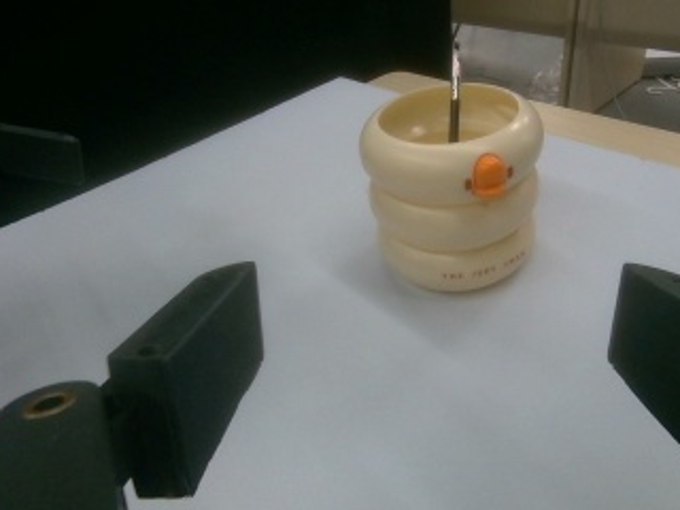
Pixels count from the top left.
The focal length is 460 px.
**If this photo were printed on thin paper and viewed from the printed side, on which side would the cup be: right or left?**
Right.

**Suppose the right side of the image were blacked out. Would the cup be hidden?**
Yes.

